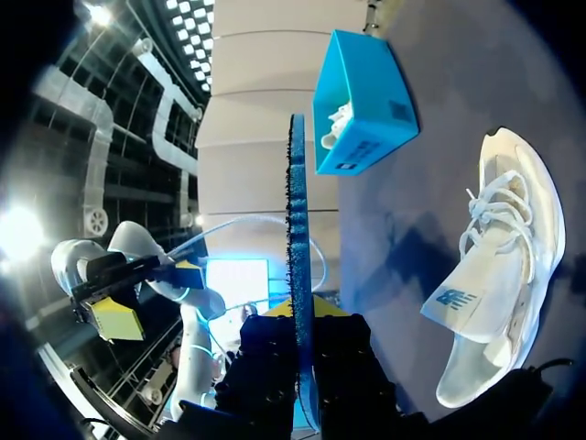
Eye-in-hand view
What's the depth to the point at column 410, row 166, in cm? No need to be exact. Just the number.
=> 34
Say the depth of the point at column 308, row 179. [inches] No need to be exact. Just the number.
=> 70
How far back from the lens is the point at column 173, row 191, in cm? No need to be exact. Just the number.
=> 438
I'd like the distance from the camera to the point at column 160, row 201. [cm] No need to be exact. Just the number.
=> 392
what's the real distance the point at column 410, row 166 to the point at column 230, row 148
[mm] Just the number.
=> 1717
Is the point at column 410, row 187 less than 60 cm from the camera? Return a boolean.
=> true
